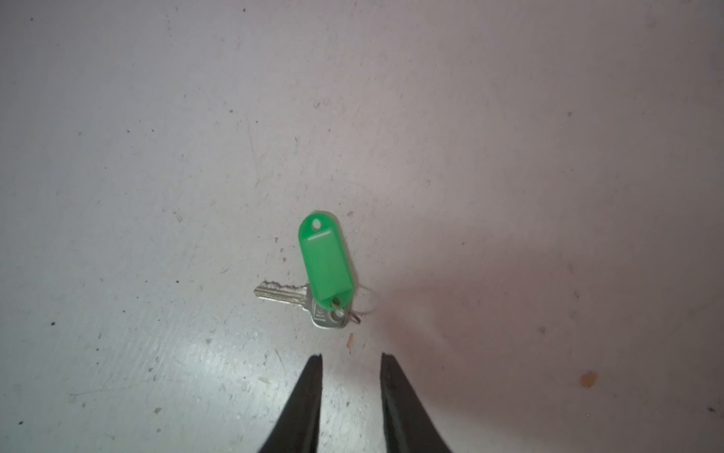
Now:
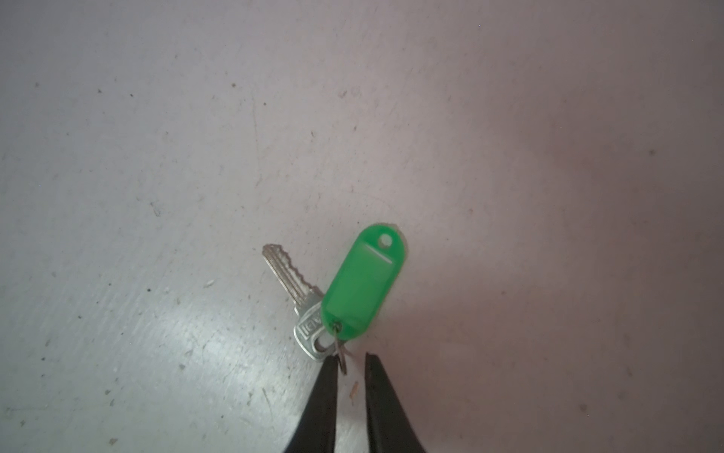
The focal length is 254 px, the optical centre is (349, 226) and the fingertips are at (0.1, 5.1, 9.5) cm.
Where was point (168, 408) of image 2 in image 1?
[200, 376]
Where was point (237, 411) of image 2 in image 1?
[256, 371]
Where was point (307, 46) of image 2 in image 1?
[286, 72]
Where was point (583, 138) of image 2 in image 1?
[513, 111]
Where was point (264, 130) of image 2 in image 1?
[258, 142]
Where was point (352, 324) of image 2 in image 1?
[344, 294]
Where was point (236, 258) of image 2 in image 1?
[245, 246]
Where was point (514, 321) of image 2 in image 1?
[475, 265]
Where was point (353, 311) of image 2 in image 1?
[340, 285]
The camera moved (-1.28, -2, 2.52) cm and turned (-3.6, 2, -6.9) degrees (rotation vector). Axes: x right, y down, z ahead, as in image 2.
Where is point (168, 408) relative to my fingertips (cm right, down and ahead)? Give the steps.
Match in image 1: (200, 376)
Lens distortion: small
With the camera's turn undone = (200, 376) rotated by (3.6, -2, 6.9) degrees = (177, 339)
Shift in y = 339 - 408 = -69 px
Pixels from centre = 339 - 226 = 113 px
Depth = (focal length * move down - pixels from centre * move ahead) / shift = (254 * (-2) - 113 * 2.52) / (-69) = (-508 - 284.76) / (-69) = -792.76 / (-69) = 11.5 cm
Right of the camera ≈ -8.2 cm
Down from the camera ≈ 7.7 cm
Offset = (right, down, depth) - fingertips = (-8.2, 7.7, 11.5) - (0.1, 5.1, 9.5) = (-8.3, 2.6, 2.0) cm
Between the fingers? no
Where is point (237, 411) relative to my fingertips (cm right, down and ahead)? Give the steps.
Match in image 1: (256, 371)
Lens distortion: small
With the camera's turn undone = (256, 371) rotated by (3.6, -2, 6.9) degrees = (233, 340)
Shift in y = 340 - 411 = -71 px
Pixels from centre = 340 - 226 = 114 px
Depth = (focal length * move down - pixels from centre * move ahead) / shift = (254 * (-2) - 114 * 2.52) / (-71) = (-508 - 287.28) / (-71) = -795.28 / (-71) = 11.2 cm
Right of the camera ≈ -5.0 cm
Down from the camera ≈ 7.6 cm
Offset = (right, down, depth) - fingertips = (-5.0, 7.6, 11.2) - (0.1, 5.1, 9.5) = (-5.1, 2.5, 1.7) cm
Between the fingers? no
